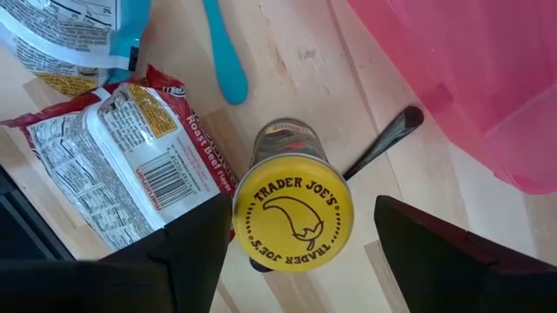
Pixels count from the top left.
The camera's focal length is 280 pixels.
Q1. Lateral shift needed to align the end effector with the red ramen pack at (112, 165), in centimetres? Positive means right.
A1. -11.0

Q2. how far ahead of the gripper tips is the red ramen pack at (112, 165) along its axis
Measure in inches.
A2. 2.4

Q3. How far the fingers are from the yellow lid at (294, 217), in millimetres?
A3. 6

